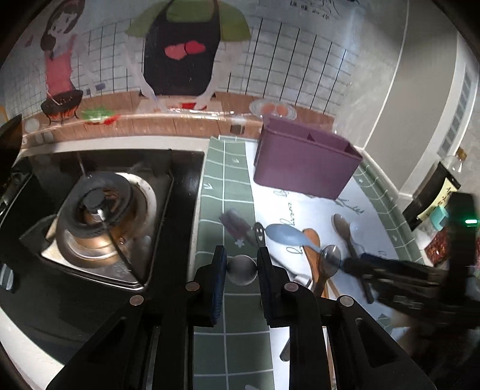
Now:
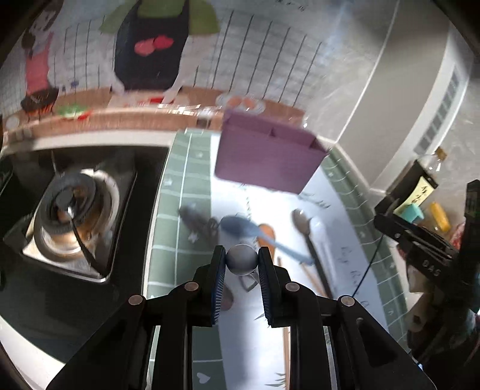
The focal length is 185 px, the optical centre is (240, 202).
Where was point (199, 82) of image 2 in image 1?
[232, 87]
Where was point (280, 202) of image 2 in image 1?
[321, 207]
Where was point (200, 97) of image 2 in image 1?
[234, 103]
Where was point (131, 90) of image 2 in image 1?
[162, 94]
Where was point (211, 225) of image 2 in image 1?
[256, 230]
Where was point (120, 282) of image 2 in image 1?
[160, 289]
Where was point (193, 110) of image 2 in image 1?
[227, 116]
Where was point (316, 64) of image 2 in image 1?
[342, 71]
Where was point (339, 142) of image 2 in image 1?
[366, 149]
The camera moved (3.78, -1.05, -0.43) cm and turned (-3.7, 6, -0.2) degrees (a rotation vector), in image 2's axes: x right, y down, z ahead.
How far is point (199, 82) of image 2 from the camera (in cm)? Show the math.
Match in image 1: (232, 87)
Lens distortion: too large to triangulate
Depth: about 33.2 cm
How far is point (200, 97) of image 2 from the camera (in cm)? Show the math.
Match in image 1: (234, 103)
Lens distortion: too large to triangulate
Depth: about 36.1 cm
